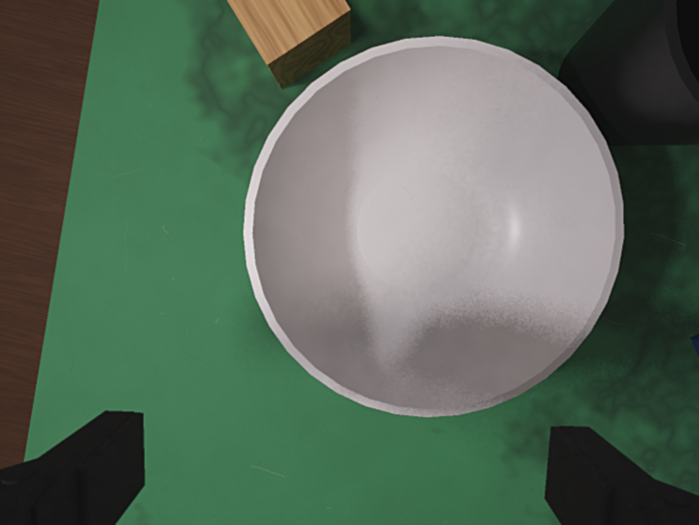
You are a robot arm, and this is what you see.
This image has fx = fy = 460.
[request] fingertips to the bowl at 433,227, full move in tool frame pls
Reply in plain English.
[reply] Should be 0.037 m right, 0.050 m up and 0.099 m forward.
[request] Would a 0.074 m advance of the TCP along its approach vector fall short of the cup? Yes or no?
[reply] No.
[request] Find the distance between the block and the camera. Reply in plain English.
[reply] Around 0.164 m.
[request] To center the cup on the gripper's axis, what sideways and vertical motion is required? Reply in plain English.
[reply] Shift 0.083 m right and 0.097 m up.
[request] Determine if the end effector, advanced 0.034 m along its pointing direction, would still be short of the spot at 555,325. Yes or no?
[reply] Yes.
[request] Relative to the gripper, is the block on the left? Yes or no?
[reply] Yes.
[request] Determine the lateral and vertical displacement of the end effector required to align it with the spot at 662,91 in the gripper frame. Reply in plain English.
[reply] Roughly 0.086 m right and 0.090 m up.
